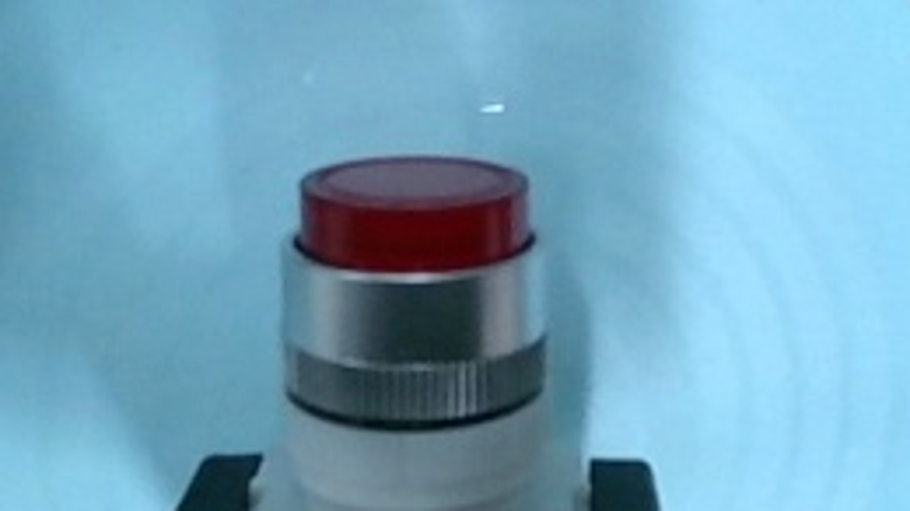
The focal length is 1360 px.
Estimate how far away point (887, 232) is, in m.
0.170
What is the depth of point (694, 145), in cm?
16.6
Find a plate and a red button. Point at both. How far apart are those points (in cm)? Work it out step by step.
Plate: pixel (852, 134), depth: about 16.6 cm
Red button: pixel (393, 211), depth: about 12.8 cm
Difference in the image plane: about 5.3 cm
Depth difference = 16.6 - 12.8 = 3.8 cm
Distance = sqrt(difference in the image plane^2 + depth difference^2) = sqrt(5.3^2 + 3.8^2) = 6.5 cm
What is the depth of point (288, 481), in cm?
14.4
